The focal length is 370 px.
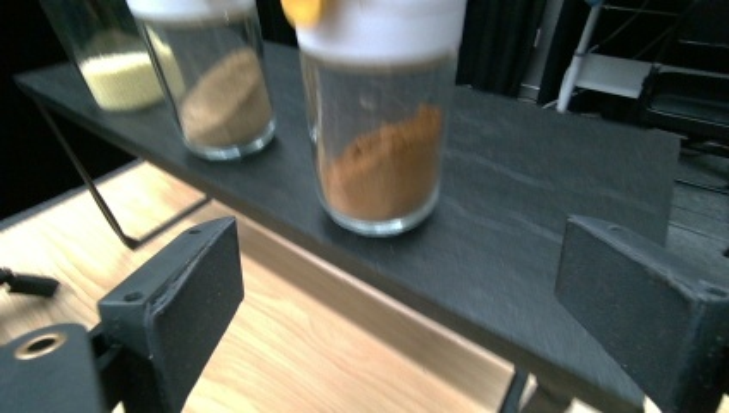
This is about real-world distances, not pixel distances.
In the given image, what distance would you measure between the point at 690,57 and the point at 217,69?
208.9 cm

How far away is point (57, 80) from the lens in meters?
0.342

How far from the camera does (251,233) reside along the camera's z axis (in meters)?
0.467

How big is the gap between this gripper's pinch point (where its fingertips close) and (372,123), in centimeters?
5.1

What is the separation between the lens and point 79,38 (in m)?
0.255

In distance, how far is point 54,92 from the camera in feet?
1.060

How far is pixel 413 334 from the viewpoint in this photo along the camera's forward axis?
0.357 meters

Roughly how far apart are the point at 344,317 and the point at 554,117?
0.256 meters

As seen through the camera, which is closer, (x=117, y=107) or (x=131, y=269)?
(x=117, y=107)

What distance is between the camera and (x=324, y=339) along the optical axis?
0.354 meters

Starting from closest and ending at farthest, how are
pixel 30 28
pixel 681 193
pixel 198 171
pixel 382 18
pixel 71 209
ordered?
pixel 382 18
pixel 198 171
pixel 71 209
pixel 30 28
pixel 681 193

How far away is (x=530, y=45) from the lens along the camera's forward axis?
2.261m

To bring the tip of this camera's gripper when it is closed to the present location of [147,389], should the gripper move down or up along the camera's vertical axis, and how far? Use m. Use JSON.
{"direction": "down", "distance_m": 0.022}

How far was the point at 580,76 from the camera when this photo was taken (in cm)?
193.1

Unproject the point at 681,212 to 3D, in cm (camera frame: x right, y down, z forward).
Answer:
(119.7, 1.7, 139.1)

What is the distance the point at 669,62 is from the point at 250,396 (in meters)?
2.102

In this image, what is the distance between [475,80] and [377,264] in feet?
8.802

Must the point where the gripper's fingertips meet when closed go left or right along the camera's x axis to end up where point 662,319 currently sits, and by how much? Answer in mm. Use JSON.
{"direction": "right", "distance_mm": 44}

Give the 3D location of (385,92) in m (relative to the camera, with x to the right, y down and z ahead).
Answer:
(0.008, -0.042, 0.135)

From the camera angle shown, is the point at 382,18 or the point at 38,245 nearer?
the point at 382,18

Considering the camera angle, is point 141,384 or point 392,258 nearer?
point 141,384

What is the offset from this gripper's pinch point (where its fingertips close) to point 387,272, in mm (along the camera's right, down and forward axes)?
(1, 19, 42)

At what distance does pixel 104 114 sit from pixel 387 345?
306 mm

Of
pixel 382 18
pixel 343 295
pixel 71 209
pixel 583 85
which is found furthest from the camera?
pixel 583 85

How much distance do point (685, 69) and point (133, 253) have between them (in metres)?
2.062

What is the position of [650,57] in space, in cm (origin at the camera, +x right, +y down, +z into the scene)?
(143.1, -74.8, 184.3)

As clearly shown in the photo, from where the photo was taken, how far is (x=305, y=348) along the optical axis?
0.347 metres
